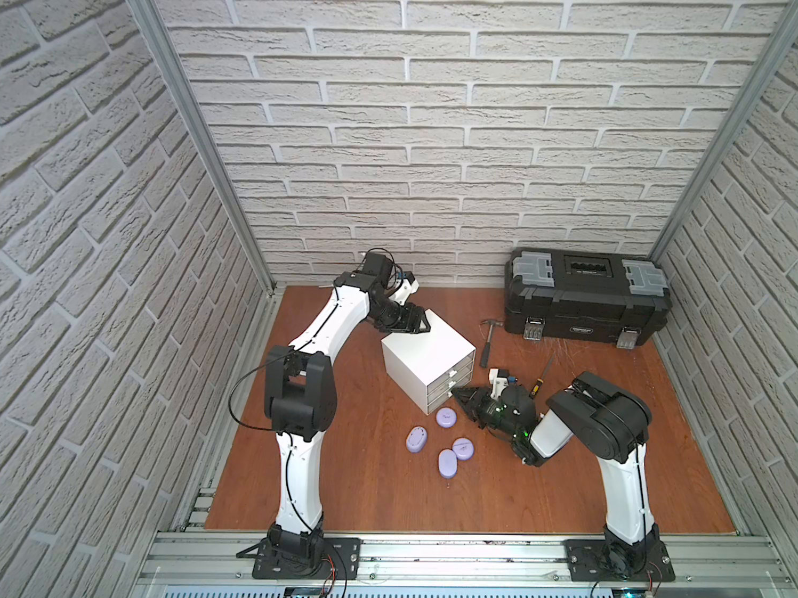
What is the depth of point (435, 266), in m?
1.21
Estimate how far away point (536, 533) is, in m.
0.80
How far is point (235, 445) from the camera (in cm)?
90.6
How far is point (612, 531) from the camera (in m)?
0.66
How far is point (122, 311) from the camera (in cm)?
67.0
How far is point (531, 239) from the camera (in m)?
1.13
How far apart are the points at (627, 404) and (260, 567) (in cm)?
73.2
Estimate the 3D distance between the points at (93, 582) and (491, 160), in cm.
112.5
